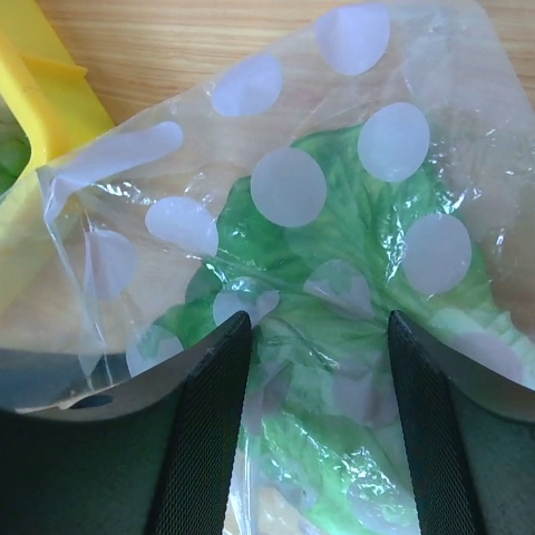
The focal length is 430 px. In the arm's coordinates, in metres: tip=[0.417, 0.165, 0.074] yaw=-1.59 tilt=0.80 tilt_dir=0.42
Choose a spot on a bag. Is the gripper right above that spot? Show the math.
Bag: pixel (528, 201)
Going straight down, the gripper lands at: (339, 311)
Offset right in the image ~ 0.064 m
Offset up in the image ~ 0.041 m
Image right, in the arm's axes = (cos(yaw), sin(yaw)) = (cos(-1.59), sin(-1.59)) = (-0.019, -1.000)
Image up, in the arm's axes = (-sin(yaw), cos(yaw)) = (1.000, -0.019)
Move = offset right * image right + offset up * image up = 0.064 * (-0.019, -1.000) + 0.041 * (1.000, -0.019) = (0.040, -0.065) m
Goal = tip + move = (0.417, 0.165) + (0.040, -0.065) = (0.457, 0.100) m
Length of the move = sqrt(0.040**2 + (-0.065)**2) = 0.076 m
Lined up (within 0.02 m)? 0.076 >= 0.02, so no
